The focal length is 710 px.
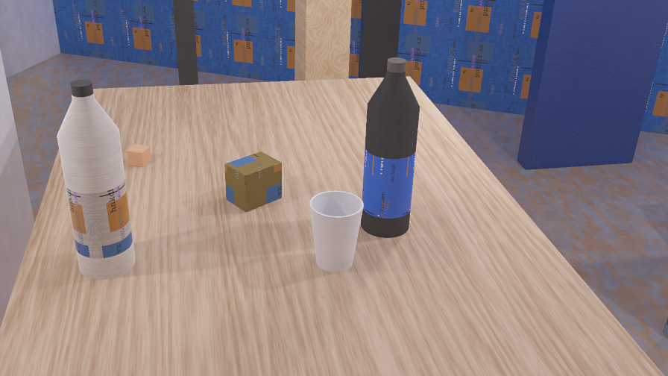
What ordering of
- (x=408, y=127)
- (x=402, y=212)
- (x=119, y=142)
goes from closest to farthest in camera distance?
(x=119, y=142), (x=408, y=127), (x=402, y=212)

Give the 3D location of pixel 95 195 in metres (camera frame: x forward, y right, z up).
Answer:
(1.059, -0.354, -0.012)

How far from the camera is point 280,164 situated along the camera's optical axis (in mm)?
1341

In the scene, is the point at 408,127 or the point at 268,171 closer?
the point at 408,127

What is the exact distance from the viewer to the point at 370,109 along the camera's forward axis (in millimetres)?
1172

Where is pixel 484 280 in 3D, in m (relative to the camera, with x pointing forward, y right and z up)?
(1.158, 0.245, -0.150)

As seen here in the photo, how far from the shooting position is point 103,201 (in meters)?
1.07

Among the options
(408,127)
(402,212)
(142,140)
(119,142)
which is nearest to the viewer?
(119,142)

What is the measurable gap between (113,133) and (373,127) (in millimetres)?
411

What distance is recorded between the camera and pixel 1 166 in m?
1.72

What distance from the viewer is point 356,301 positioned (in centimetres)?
109.9

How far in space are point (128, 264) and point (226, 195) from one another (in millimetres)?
270

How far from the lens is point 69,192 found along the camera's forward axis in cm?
106.7

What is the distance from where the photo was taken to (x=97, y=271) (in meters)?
1.12

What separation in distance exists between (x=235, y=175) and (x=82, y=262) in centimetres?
31.8

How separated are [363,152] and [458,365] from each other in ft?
2.23

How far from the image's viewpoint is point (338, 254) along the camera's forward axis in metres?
1.14

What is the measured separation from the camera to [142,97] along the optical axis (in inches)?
71.63

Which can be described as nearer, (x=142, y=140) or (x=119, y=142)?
(x=119, y=142)

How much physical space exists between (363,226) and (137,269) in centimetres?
39.7

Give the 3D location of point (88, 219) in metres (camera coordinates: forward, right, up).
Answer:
(1.076, -0.371, -0.048)

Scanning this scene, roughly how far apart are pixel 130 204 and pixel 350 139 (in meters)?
0.53
